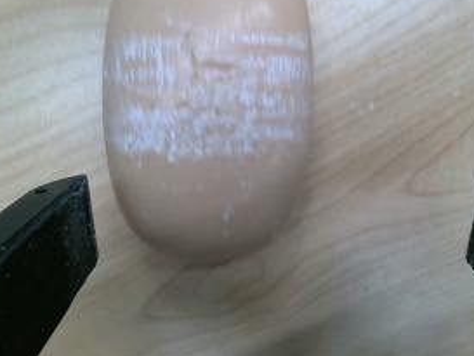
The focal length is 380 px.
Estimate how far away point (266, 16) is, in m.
0.093
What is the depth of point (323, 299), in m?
0.130
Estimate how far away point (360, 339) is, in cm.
13.2
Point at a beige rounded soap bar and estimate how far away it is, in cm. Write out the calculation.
Location: (209, 58)
Opposite edges: (105, 118), (309, 118)
Apparent size = 309 - 105 = 204 px
Actual size: about 5.4 cm
Depth = focal length * actual size / apparent size = 380 * 5.4 / 204 = 10.1 cm
